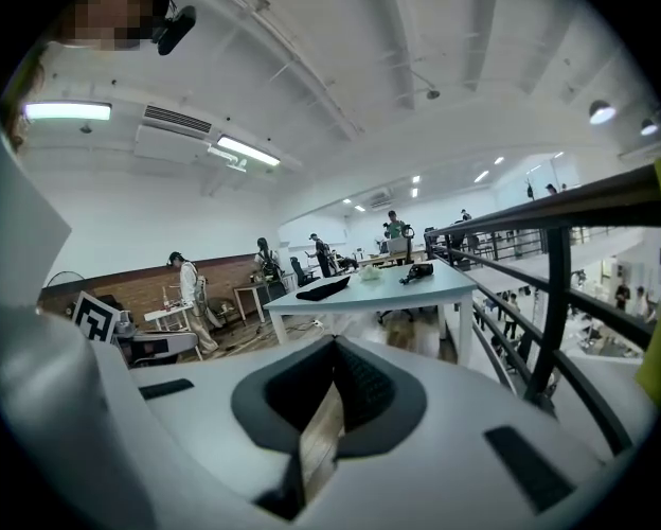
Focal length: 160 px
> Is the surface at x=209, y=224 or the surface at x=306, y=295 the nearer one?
the surface at x=306, y=295
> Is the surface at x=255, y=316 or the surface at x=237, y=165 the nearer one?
the surface at x=237, y=165
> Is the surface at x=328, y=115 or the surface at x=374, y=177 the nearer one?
the surface at x=328, y=115
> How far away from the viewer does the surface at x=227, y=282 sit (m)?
3.0 meters
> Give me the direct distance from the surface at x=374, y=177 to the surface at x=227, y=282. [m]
3.7 meters
